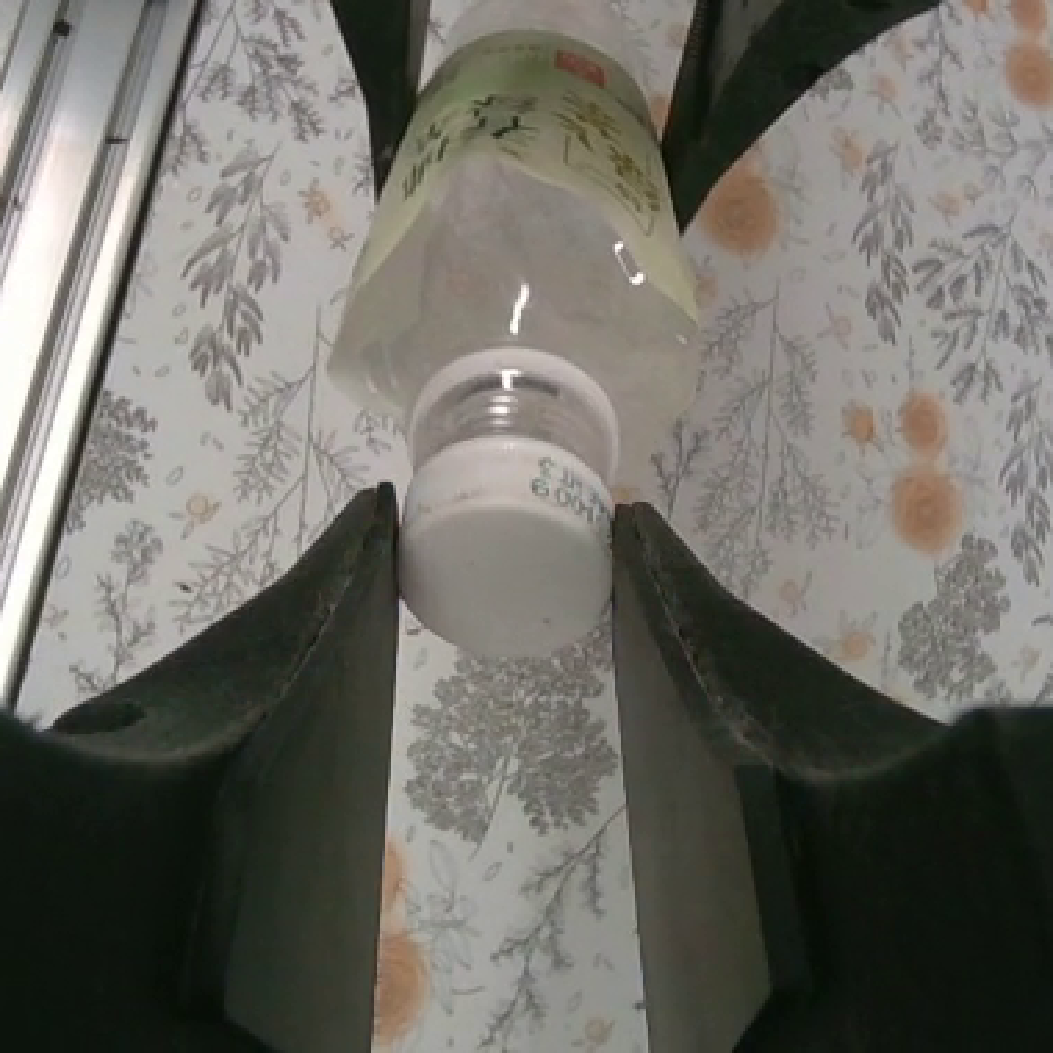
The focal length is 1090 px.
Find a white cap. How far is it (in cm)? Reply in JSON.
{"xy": [508, 514], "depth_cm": 13.6}
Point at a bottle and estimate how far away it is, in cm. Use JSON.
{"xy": [522, 306], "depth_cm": 17.6}
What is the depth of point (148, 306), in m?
0.42
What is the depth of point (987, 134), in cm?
58.9
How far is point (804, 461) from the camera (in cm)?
51.2
